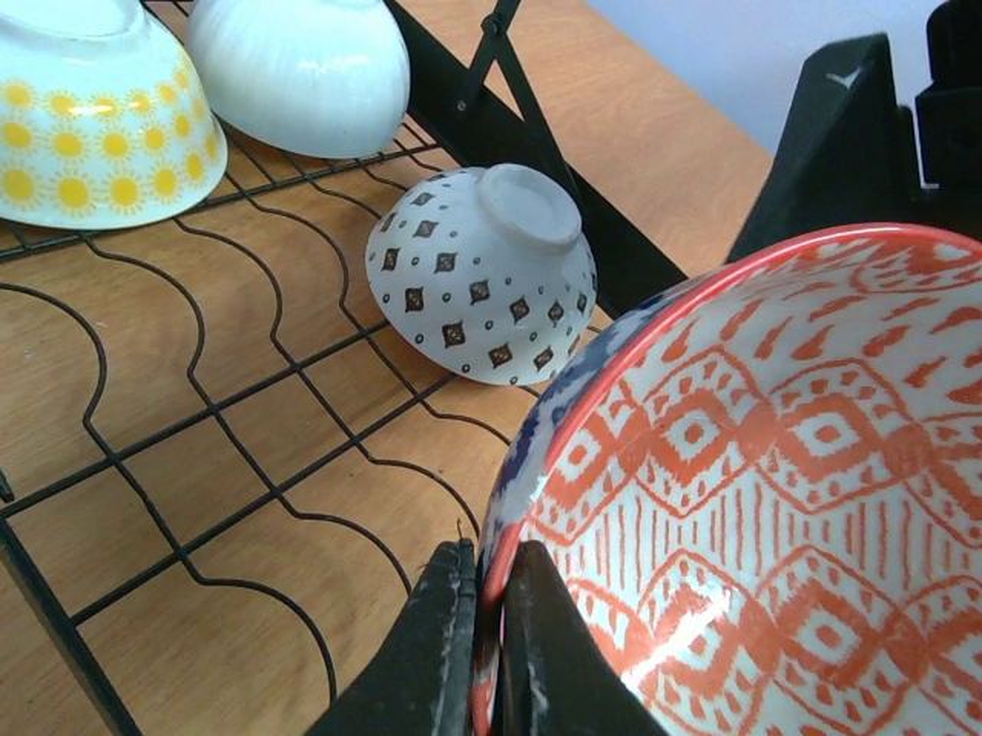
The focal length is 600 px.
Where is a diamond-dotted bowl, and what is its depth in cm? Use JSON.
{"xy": [484, 276], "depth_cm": 24.5}
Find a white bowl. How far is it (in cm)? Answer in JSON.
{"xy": [299, 69], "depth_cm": 26.9}
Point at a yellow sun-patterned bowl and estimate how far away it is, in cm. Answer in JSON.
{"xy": [92, 131], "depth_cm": 21.1}
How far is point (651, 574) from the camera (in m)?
0.133
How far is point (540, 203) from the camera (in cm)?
26.4
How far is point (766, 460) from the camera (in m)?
0.139
